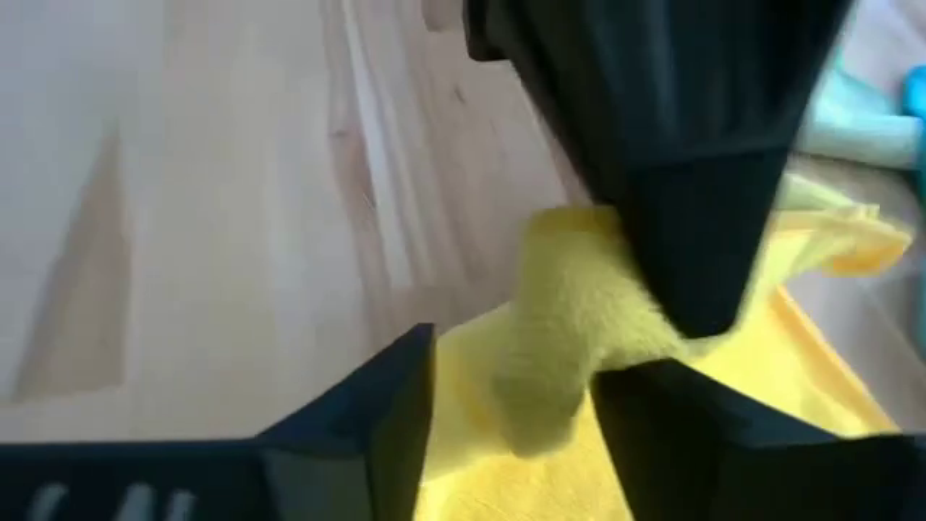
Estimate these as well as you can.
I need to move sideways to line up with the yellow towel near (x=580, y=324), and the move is 0.009 metres right.
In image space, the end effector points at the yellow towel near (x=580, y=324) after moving up.
